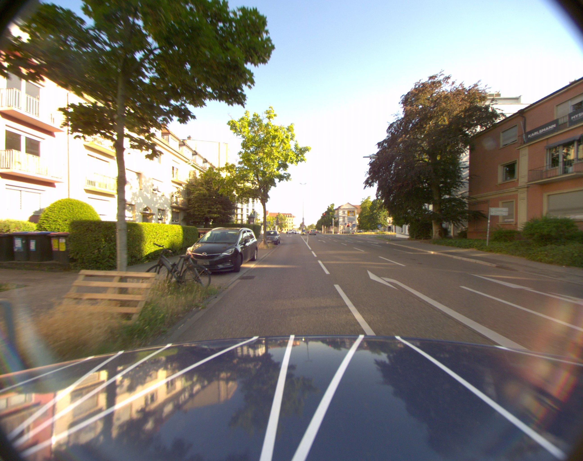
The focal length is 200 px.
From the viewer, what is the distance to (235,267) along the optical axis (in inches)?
283

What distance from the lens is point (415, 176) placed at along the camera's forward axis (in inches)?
694

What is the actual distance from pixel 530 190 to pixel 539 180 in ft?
2.81

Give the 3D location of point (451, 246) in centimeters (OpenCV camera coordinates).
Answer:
(1425, 126, 1840)

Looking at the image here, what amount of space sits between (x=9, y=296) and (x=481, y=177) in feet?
103

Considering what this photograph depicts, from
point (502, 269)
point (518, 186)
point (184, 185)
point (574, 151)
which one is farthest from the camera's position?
point (184, 185)

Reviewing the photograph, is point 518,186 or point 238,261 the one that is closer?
point 238,261

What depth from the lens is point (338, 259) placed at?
1111 centimetres

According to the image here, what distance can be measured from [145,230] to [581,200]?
83.0ft

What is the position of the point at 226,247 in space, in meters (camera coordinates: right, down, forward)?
(-2.39, 0.52, 7.34)

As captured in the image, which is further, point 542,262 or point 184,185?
point 184,185

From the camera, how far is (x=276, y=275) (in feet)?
24.5

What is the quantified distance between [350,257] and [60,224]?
51.0ft

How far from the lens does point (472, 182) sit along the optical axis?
21.8 meters

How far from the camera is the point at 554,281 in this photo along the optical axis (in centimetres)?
710

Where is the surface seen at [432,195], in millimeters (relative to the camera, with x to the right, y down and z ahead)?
(14010, -3744, 20525)

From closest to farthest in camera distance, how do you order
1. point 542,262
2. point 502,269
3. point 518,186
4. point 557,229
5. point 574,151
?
point 502,269 < point 542,262 < point 557,229 < point 574,151 < point 518,186

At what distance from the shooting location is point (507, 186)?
717 inches

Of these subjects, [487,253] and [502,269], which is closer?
[502,269]

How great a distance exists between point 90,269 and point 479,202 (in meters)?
29.9

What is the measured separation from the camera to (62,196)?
41.2 feet

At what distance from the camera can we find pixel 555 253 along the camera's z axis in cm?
940

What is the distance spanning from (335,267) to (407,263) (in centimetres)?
422
